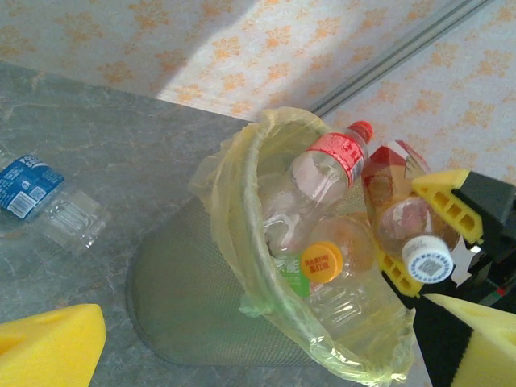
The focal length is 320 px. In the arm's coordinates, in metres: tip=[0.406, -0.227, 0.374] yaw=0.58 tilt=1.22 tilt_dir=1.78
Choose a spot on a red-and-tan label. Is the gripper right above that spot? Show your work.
Red-and-tan label: pixel (339, 145)
Spot straight below the gripper: (2, 384)
Offset right in the image ≈ 0.154 m
Offset up in the image ≈ 0.199 m
Image right, in the arm's axes = (cos(yaw), sin(yaw)) = (cos(0.58), sin(0.58)) = (0.836, 0.548)
Image up, in the arm's axes = (-sin(yaw), cos(yaw)) = (-0.548, 0.836)
Move = offset right × image right + offset up × image up = 0.154 × (0.836, 0.548) + 0.199 × (-0.548, 0.836) = (0.020, 0.251) m
Target = tip + move = (0.406, -0.227) + (0.020, 0.251) = (0.426, 0.024) m
Distance to move = √(0.020² + 0.251²) = 0.252 m
Lined up (within 0.02 m)? 0.252 ≥ 0.02, so no
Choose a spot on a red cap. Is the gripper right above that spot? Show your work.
Red cap: pixel (363, 128)
Spot straight below the gripper: (2, 384)
Offset right in the image ≈ 0.213 m
Offset up in the image ≈ 0.263 m
Image right, in the arm's axes = (cos(yaw), sin(yaw)) = (cos(0.58), sin(0.58)) = (0.836, 0.548)
Image up, in the arm's axes = (-sin(yaw), cos(yaw)) = (-0.548, 0.836)
Move = offset right × image right + offset up × image up = 0.213 × (0.836, 0.548) + 0.263 × (-0.548, 0.836) = (0.034, 0.337) m
Target = tip + move = (0.406, -0.227) + (0.034, 0.337) = (0.440, 0.110) m
Distance to move = √(0.034² + 0.337²) = 0.339 m
Lined up (within 0.02 m)? 0.339 ≥ 0.02, so no
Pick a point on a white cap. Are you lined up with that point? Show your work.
White cap: pixel (425, 254)
Spot straight below the gripper: (2, 384)
Offset right in the image ≈ 0.154 m
Offset up in the image ≈ 0.065 m
Image right, in the arm's axes = (cos(yaw), sin(yaw)) = (cos(0.58), sin(0.58)) = (0.836, 0.548)
Image up, in the arm's axes = (-sin(yaw), cos(yaw)) = (-0.548, 0.836)
Move = offset right × image right + offset up × image up = 0.154 × (0.836, 0.548) + 0.065 × (-0.548, 0.836) = (0.093, 0.139) m
Target = tip + move = (0.406, -0.227) + (0.093, 0.139) = (0.499, -0.088) m
Distance to move = √(0.093² + 0.139²) = 0.167 m
Lined up (within 0.02 m)? 0.167 ≥ 0.02, so no
